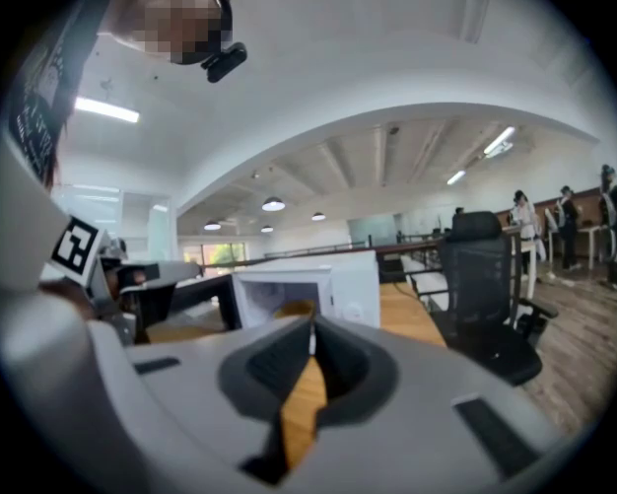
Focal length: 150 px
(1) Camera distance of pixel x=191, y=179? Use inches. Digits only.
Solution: 83.8
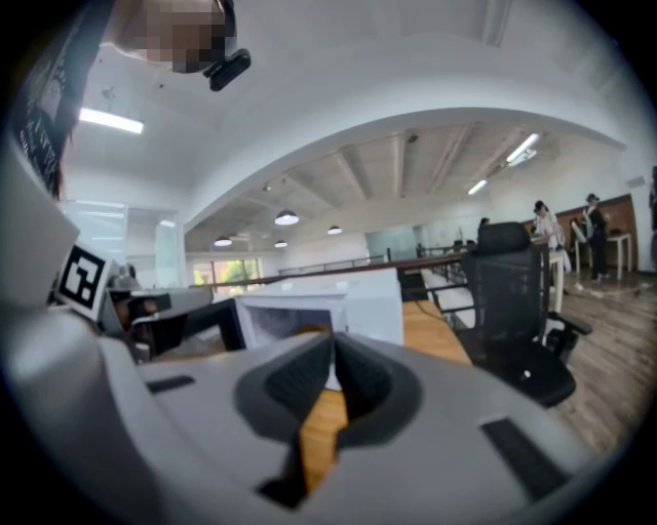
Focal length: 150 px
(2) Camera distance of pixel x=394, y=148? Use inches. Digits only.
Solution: 118.2
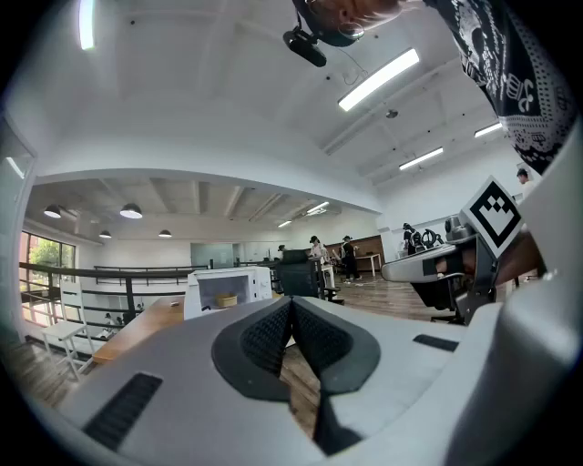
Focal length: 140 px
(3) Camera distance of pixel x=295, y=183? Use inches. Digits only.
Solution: 89.5
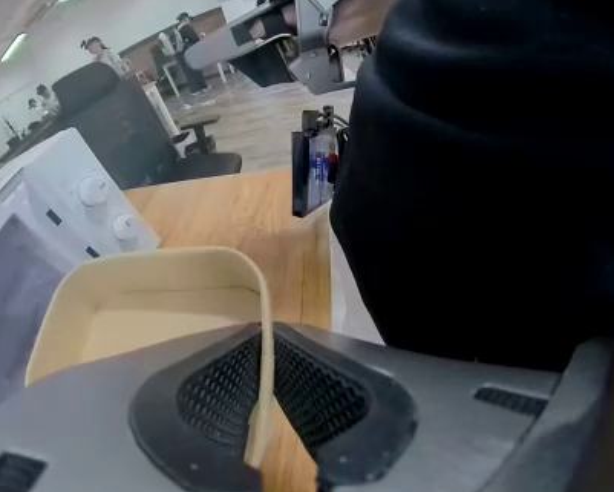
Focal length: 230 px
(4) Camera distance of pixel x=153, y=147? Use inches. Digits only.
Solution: 40.0
